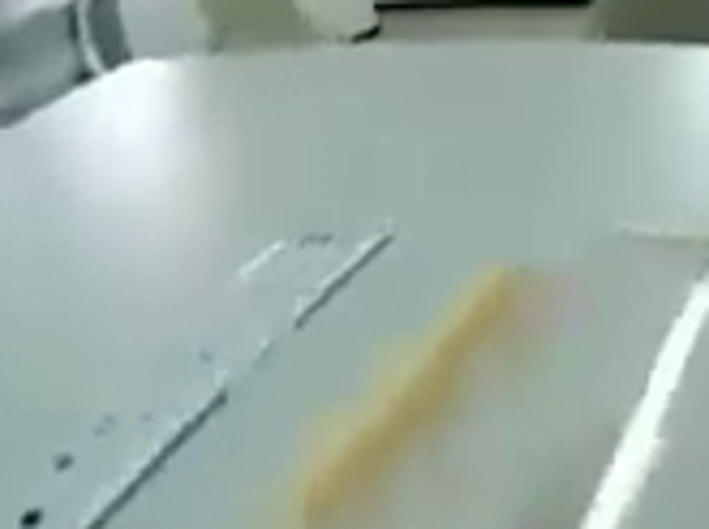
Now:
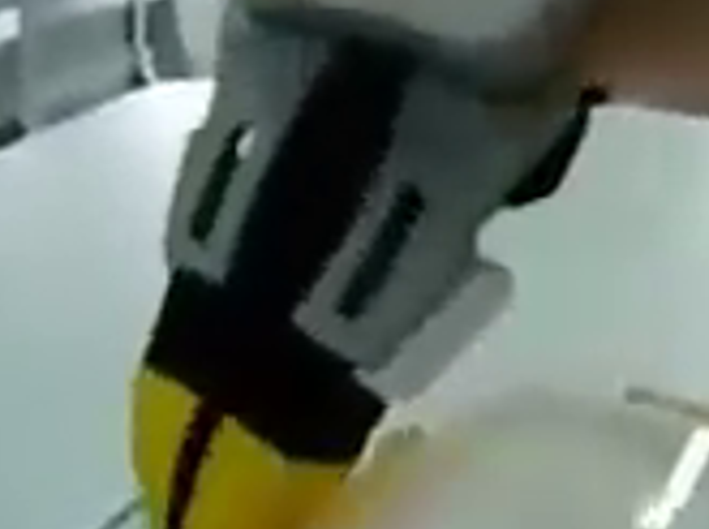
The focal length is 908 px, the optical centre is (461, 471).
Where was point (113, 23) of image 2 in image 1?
[56, 24]
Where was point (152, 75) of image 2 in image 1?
[99, 68]
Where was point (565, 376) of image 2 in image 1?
[594, 252]
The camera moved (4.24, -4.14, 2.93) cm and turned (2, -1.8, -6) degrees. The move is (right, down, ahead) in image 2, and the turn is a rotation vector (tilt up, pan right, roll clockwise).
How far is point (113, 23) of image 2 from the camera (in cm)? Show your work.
Match in image 1: (56, 24)
Lens distortion: too large to triangulate
Estimated depth ~ 233.9 cm
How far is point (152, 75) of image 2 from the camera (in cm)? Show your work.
Match in image 1: (99, 68)
Lens distortion: too large to triangulate
Estimated depth ~ 252.9 cm
